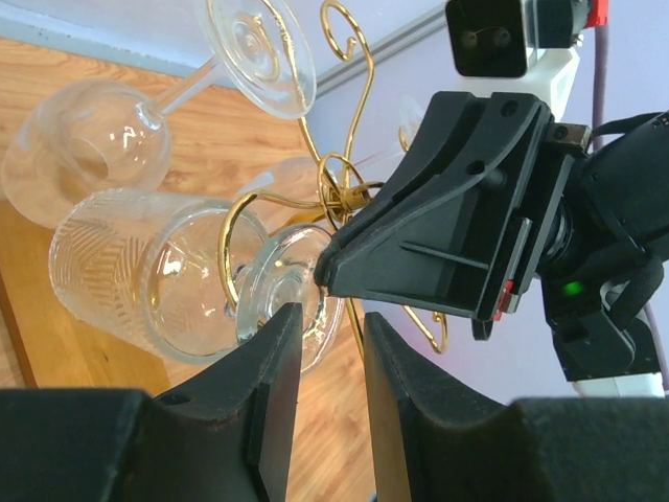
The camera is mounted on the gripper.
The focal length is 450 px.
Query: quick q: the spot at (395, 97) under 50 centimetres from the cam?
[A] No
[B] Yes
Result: [A] No
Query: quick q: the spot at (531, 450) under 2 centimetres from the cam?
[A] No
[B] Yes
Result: [A] No
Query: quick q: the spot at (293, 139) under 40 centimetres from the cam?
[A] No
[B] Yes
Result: [A] No
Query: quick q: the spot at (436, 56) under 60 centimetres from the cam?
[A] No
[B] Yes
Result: [A] No
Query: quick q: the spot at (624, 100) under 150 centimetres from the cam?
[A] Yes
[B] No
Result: [A] Yes
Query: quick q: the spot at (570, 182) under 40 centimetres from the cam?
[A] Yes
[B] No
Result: [A] Yes
